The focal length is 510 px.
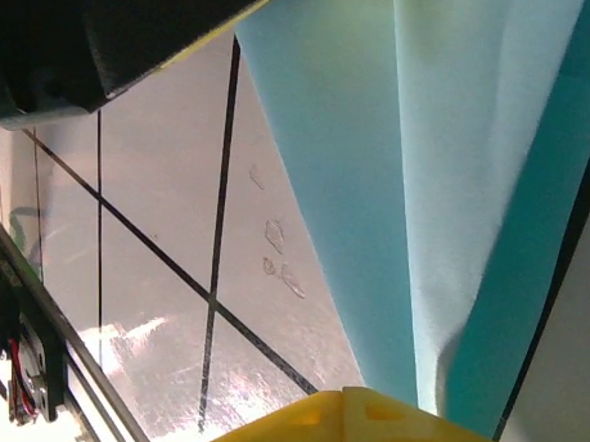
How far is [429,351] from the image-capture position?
0.10m

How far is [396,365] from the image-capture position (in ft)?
0.37

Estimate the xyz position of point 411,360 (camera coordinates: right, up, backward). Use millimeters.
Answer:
(26, -31, -109)

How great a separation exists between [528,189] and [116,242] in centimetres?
19.3

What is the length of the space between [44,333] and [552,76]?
0.34m

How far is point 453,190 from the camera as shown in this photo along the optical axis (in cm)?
9.3

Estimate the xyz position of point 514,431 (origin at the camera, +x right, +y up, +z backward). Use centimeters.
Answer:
(4.2, -4.0, -9.3)

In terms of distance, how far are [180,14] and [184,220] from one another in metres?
0.12

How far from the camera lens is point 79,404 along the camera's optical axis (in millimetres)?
325

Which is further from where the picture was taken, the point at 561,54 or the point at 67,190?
the point at 67,190

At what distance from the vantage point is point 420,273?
0.330 ft

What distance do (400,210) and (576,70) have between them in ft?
0.14

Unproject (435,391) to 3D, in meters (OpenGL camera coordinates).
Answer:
(0.029, -0.036, -0.103)

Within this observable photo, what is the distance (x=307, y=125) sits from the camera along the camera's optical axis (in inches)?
4.93

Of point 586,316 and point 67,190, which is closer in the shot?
point 586,316

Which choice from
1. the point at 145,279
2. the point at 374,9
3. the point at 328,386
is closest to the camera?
the point at 374,9

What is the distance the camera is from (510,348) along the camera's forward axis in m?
0.09

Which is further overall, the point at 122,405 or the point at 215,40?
the point at 122,405

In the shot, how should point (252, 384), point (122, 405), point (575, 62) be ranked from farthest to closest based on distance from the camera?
point (122, 405) → point (252, 384) → point (575, 62)

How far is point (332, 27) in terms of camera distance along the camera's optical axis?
0.375ft

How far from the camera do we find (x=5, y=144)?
367 millimetres

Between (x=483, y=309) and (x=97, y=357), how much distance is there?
24.3 cm

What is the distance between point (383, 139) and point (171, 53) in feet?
0.16
